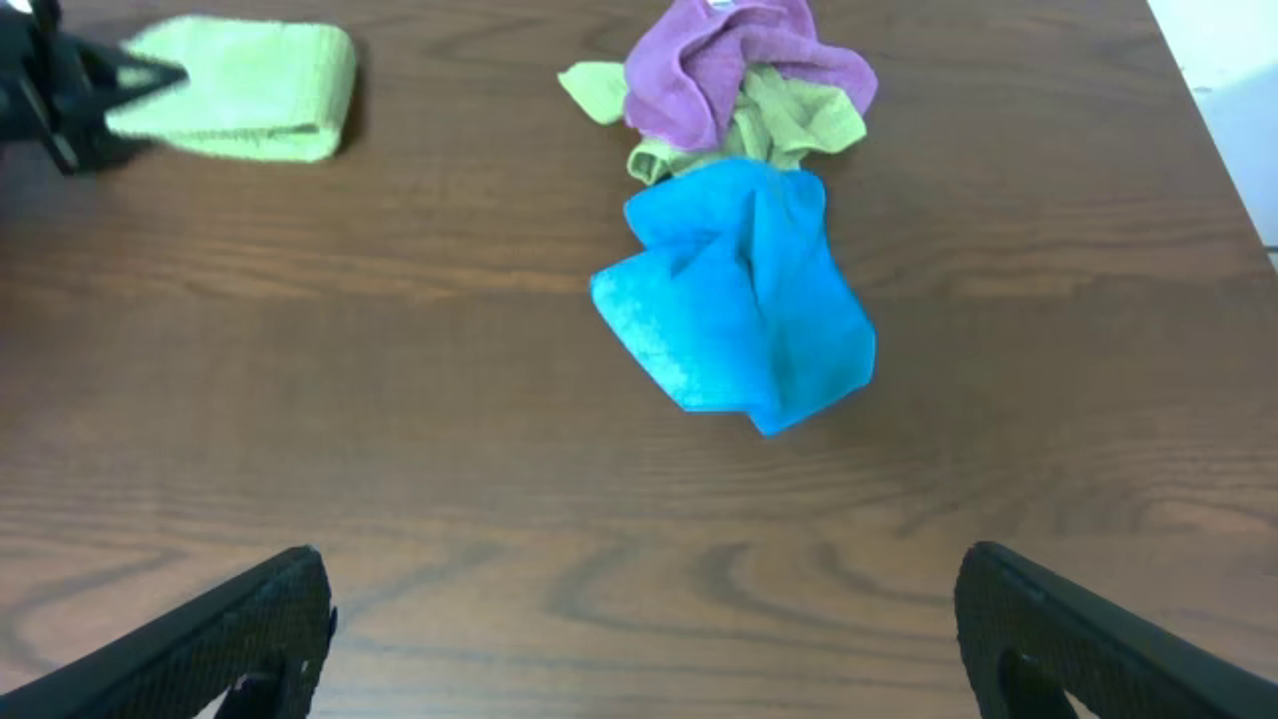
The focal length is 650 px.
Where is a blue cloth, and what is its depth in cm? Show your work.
Location: (729, 308)
Endpoints: (683, 177), (779, 429)
Apparent size = √((779 - 683)² + (429 - 177)²) = 270 px
Real size ≈ 18.7 cm
Distance from the camera = focal length × real size / apparent size = 650 × 18.7 / 270 = 45.0 cm
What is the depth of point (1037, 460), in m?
0.445
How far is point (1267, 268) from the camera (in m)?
0.515
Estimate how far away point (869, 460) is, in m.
0.441
